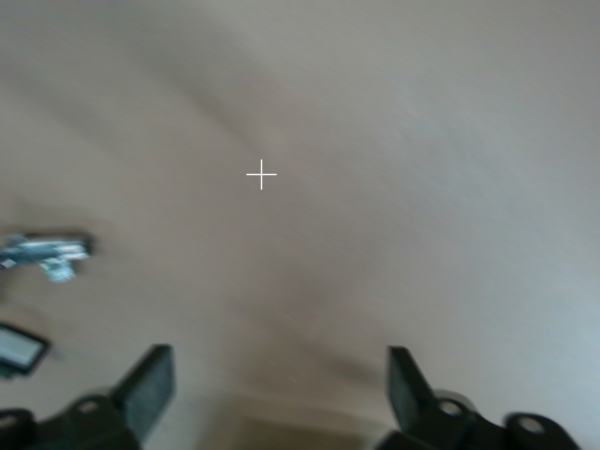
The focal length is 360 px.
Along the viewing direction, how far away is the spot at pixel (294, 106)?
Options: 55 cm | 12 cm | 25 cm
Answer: 25 cm
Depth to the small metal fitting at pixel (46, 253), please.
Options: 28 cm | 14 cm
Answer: 28 cm
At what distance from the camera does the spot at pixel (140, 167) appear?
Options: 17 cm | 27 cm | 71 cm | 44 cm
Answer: 27 cm
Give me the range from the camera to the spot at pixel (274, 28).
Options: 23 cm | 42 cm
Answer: 23 cm
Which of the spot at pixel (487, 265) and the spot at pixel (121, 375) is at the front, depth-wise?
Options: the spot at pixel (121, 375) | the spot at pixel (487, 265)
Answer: the spot at pixel (487, 265)
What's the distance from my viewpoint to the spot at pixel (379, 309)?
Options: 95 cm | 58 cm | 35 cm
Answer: 35 cm
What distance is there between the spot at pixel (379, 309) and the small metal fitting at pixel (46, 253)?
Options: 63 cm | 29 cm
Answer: 29 cm
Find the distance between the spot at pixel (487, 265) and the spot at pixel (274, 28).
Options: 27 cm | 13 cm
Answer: 27 cm
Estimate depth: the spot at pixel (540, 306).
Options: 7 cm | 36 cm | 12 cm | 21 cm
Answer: 36 cm
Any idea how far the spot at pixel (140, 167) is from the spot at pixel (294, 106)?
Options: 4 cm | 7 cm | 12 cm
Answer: 12 cm
